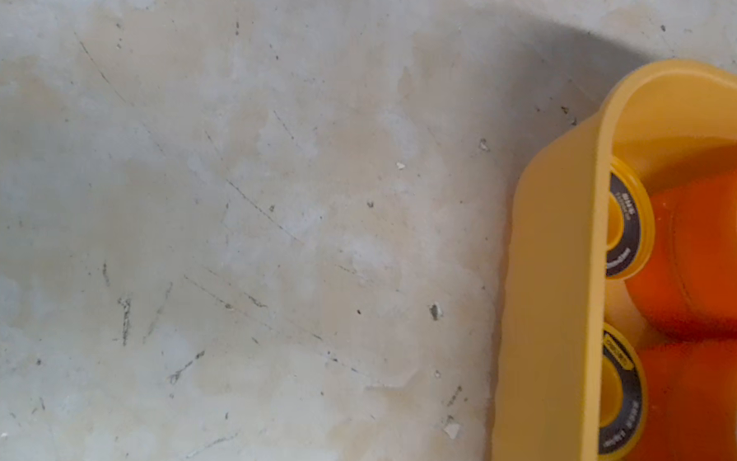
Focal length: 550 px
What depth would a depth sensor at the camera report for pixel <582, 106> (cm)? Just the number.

30.4

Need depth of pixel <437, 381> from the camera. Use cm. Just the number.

24.1

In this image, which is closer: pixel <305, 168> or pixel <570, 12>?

pixel <305, 168>

